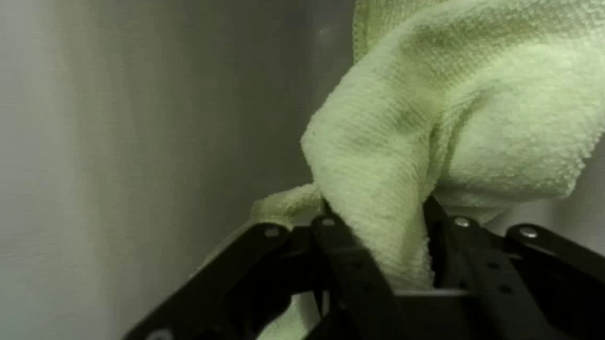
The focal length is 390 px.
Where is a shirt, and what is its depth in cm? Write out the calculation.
Location: (511, 135)
Opposite edges: (354, 63), (591, 153)
Size in the image = √((591 − 354)² + (153 − 63)²) = 254 px
True size ≈ 7.9 cm
Depth = focal length × true size ÷ size in the image = 390 × 7.9 ÷ 254 = 12.1 cm
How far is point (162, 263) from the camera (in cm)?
18.9
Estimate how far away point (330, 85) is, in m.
0.160
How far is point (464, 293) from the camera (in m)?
0.096
